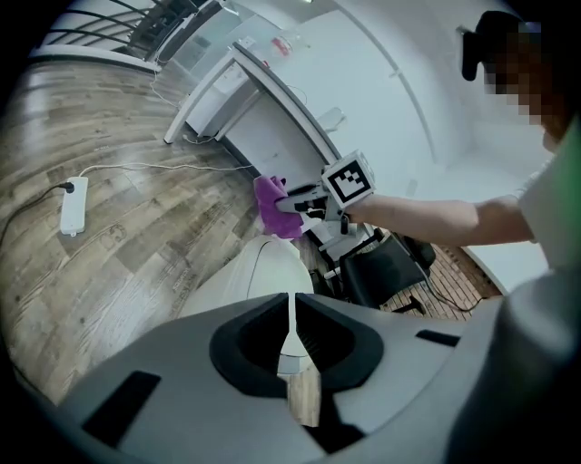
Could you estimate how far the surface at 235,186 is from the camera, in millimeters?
1096
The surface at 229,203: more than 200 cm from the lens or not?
nope
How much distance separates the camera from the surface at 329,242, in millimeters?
1886
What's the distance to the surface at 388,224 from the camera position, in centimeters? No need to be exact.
22
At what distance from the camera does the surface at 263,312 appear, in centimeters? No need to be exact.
7
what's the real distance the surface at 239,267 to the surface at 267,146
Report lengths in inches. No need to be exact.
57
